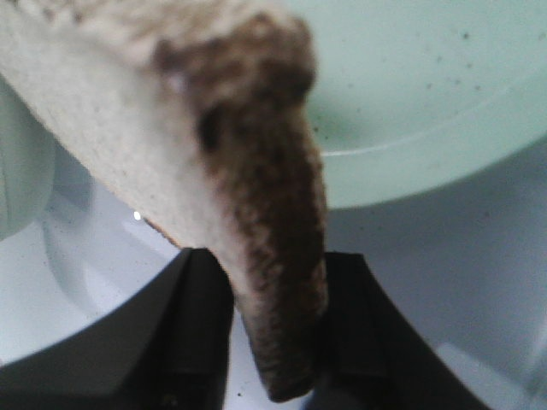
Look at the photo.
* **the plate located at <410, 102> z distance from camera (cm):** 10.1
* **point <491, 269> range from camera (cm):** 10.6
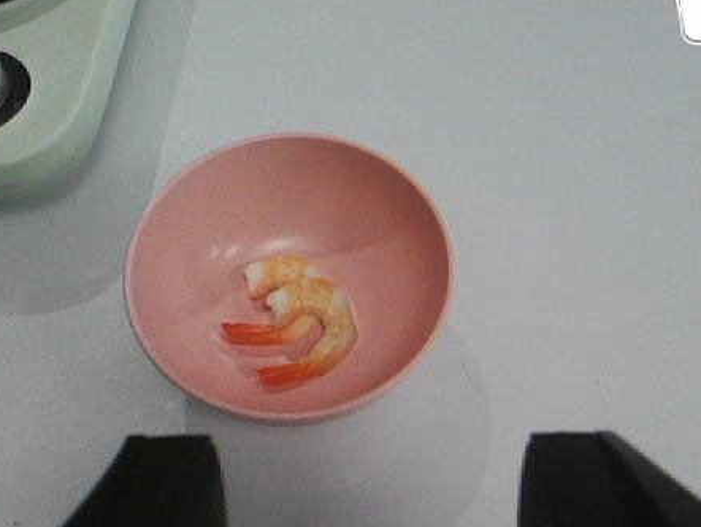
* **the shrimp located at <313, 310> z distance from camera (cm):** 35.6
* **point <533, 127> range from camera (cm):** 43.5
